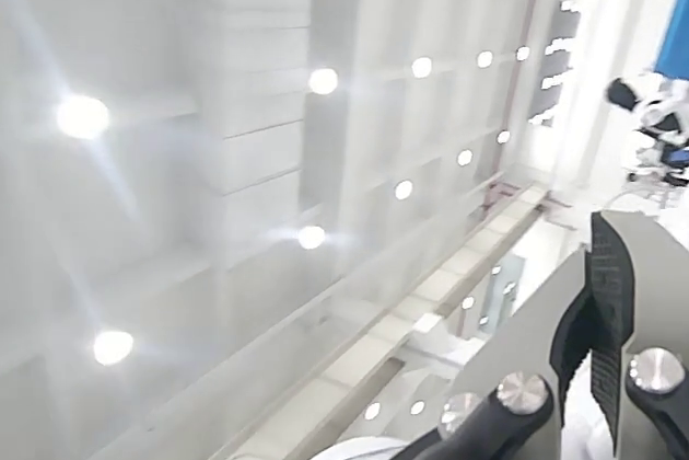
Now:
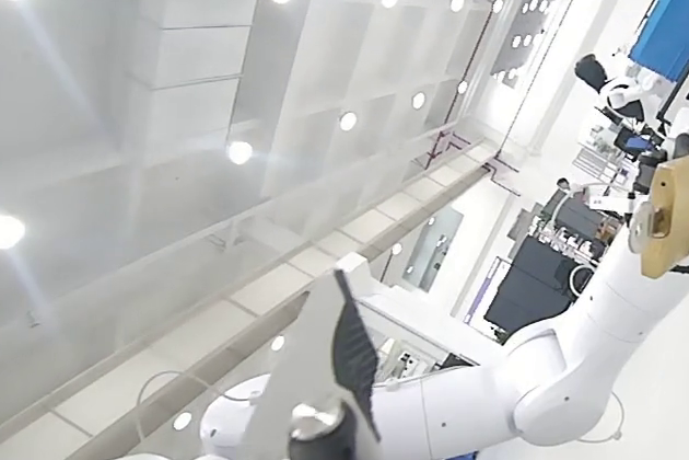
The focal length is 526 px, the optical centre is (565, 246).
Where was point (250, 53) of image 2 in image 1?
[305, 144]
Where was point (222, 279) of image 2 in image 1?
[311, 359]
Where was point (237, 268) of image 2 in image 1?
[324, 347]
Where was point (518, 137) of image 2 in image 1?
[565, 173]
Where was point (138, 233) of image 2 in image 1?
[230, 329]
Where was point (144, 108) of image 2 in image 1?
[219, 213]
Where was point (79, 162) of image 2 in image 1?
[169, 273]
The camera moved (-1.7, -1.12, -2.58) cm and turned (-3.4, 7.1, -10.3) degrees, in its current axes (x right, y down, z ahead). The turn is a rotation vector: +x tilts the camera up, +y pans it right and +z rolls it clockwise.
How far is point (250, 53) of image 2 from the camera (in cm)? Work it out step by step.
Same point in image 1: (305, 144)
Lens distortion: too large to triangulate
Depth by eye ≈ 389.5 cm
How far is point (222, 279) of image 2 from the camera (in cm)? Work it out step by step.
Same point in image 1: (311, 359)
Lens distortion: too large to triangulate
Depth by eye ≈ 466.7 cm
